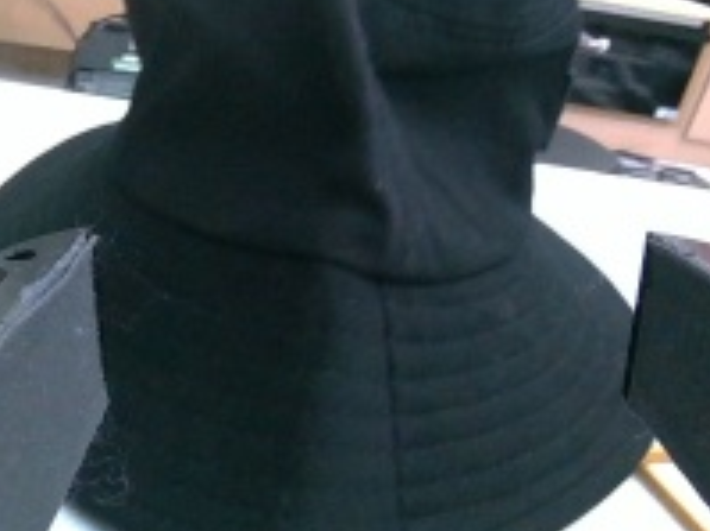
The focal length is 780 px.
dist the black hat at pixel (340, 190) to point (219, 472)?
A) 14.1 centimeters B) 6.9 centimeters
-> B)
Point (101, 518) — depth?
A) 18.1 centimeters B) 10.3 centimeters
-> A)
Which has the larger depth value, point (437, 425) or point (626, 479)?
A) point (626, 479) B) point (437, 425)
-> A)
